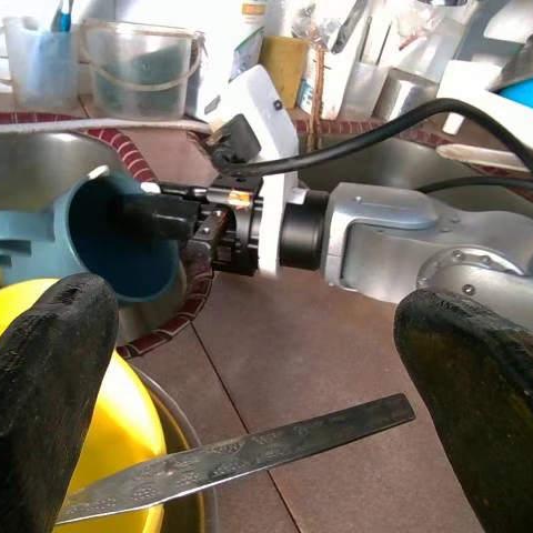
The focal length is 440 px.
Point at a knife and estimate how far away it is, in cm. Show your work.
Pixel: (153, 482)
Opposite edges: (226, 439), (238, 476)
Apparent span = √((238 − 226)² + (476 − 439)²) = 39 px
Actual span ≈ 1.1 cm
Depth = focal length × actual span ÷ apparent span = 440 × 1.1 ÷ 39 = 12.4 cm
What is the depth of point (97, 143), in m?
0.467
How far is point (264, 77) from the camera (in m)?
0.243
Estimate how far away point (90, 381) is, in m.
0.086
